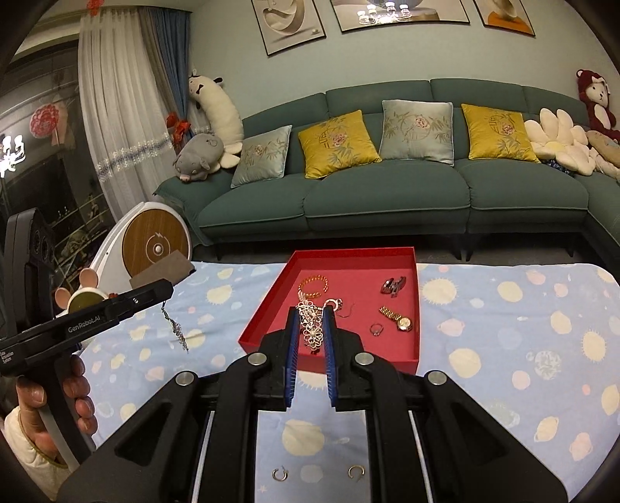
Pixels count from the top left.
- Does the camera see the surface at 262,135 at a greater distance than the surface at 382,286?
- yes
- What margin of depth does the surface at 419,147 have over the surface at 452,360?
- around 80.2cm
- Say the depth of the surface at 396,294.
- around 37.7cm
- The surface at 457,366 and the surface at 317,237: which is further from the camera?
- the surface at 317,237
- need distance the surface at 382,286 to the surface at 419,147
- around 98.5cm
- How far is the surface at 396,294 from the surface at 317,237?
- around 77.7cm
